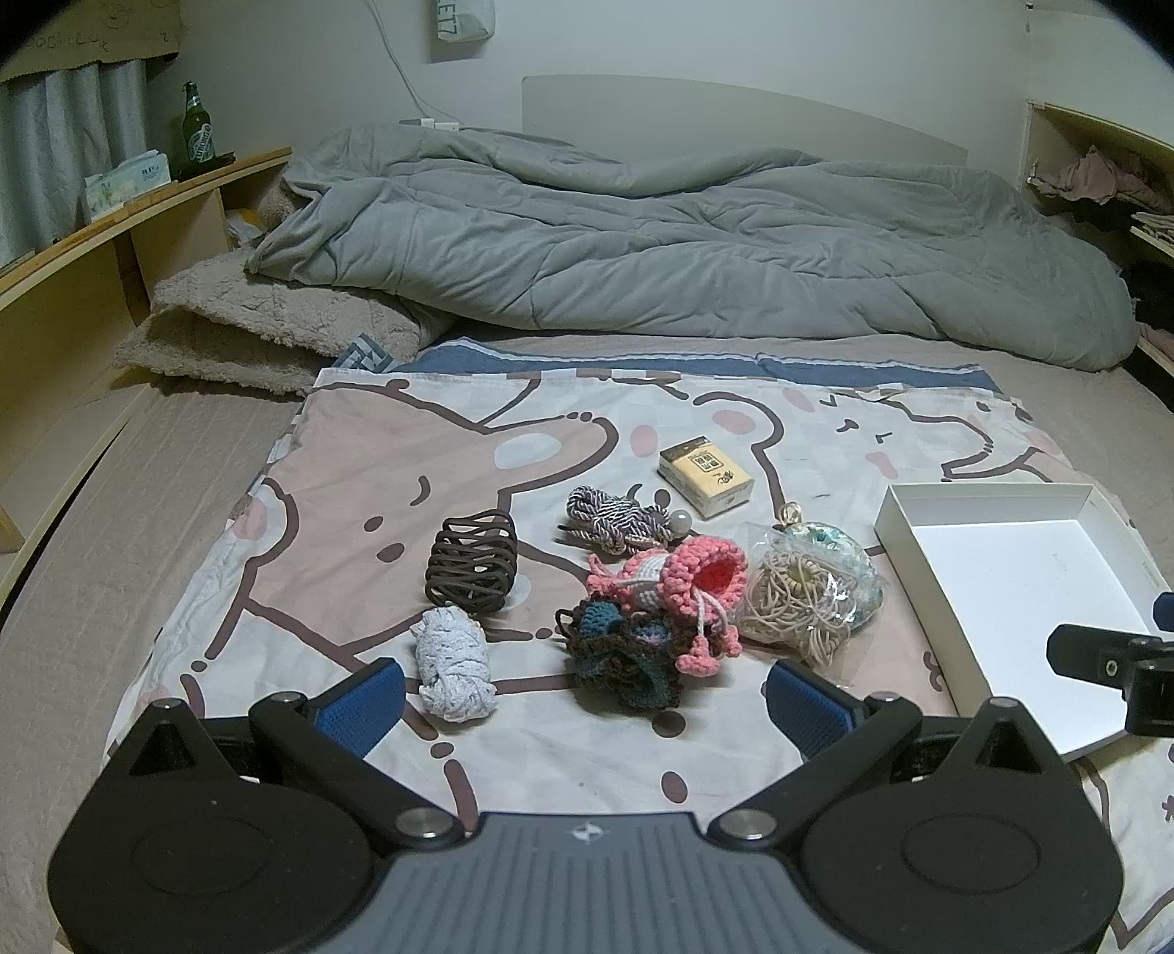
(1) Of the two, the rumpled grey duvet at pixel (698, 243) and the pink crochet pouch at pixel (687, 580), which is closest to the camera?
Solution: The pink crochet pouch.
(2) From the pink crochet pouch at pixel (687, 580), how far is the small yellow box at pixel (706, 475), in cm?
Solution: About 18.0cm.
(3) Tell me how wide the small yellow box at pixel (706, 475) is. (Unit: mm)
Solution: About 78mm.
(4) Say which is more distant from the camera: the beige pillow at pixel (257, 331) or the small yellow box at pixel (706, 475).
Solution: The beige pillow.
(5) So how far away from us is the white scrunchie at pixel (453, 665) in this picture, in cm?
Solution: About 32.1cm.
